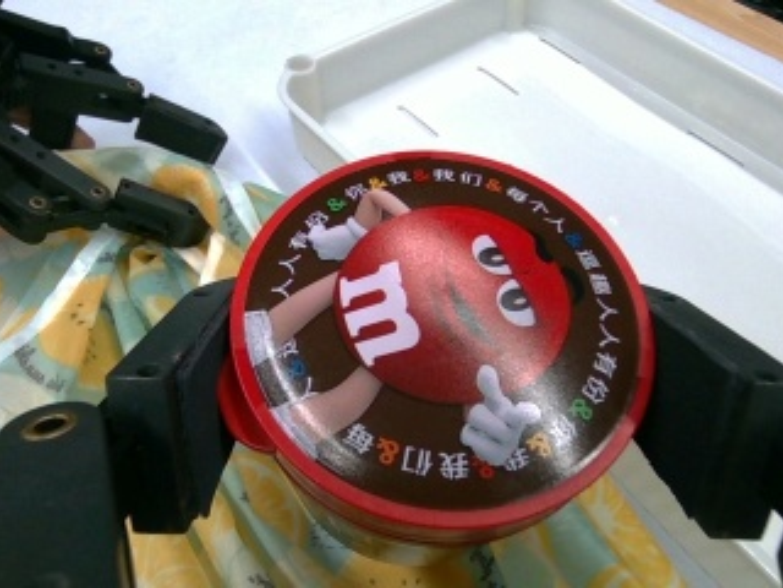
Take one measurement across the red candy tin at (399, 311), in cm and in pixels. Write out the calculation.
Actual size ≈ 6.7 cm
Opposite edges: (290, 198), (576, 494)
Apparent size = √((576 - 290)² + (494 - 198)²) = 412 px
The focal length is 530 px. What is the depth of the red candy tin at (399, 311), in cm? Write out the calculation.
Depth = focal length × actual size / apparent size = 530 × 6.7 / 412 = 8.6 cm
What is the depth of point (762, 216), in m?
0.262
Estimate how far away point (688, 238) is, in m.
0.255
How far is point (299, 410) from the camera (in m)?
0.079
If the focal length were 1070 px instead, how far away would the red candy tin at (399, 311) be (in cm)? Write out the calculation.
Depth = focal length × actual size / apparent size = 1070 × 6.7 / 412 = 17.4 cm
